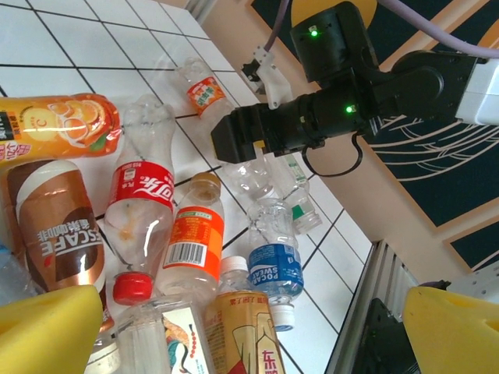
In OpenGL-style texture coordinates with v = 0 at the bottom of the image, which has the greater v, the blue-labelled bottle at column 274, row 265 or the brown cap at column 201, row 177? The brown cap
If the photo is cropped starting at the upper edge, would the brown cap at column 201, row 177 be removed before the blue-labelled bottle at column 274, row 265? Yes
